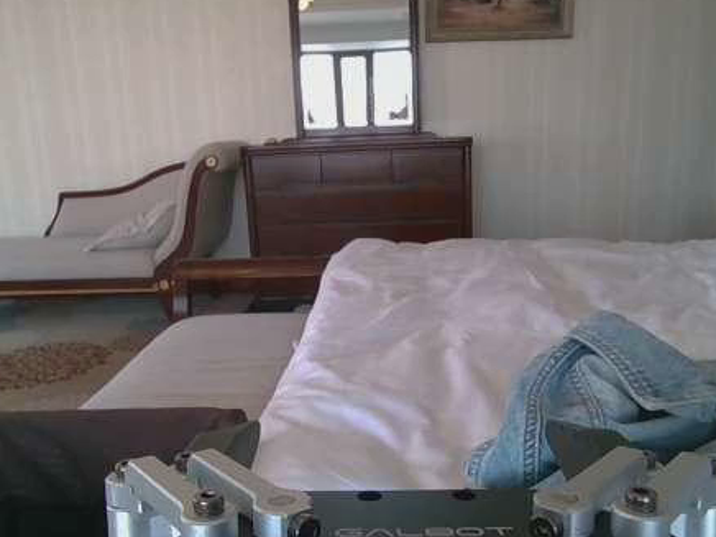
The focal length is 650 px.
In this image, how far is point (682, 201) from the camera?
12.589ft

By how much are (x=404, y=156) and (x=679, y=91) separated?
1.715 metres

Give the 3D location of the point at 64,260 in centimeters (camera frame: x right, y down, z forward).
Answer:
(-146.2, -4.0, 325.2)

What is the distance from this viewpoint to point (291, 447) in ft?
2.164

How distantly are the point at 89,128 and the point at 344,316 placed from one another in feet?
10.820

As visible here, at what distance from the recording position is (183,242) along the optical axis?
3.188m

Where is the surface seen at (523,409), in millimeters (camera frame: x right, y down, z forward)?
(112, 96, 436)

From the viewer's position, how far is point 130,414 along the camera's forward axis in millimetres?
713

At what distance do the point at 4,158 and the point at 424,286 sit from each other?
11.598ft

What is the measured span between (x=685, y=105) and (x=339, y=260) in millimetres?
2982

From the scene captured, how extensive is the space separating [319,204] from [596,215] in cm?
170.8

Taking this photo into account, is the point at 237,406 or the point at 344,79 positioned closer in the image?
the point at 237,406

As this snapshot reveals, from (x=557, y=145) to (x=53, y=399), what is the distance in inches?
116.19

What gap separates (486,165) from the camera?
12.579 ft

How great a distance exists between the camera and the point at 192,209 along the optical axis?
124.35 inches

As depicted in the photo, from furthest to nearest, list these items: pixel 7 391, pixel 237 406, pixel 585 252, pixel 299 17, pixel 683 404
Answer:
pixel 299 17, pixel 7 391, pixel 585 252, pixel 237 406, pixel 683 404

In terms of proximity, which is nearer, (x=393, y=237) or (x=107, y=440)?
(x=107, y=440)

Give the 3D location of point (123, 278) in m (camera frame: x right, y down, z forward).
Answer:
(-1.162, 0.050, 3.238)

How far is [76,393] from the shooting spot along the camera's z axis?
2516 mm

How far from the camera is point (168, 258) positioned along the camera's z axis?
3.210m

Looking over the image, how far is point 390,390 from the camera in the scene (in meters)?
0.814

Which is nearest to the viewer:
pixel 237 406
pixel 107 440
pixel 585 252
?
pixel 107 440

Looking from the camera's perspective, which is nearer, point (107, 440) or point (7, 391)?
point (107, 440)
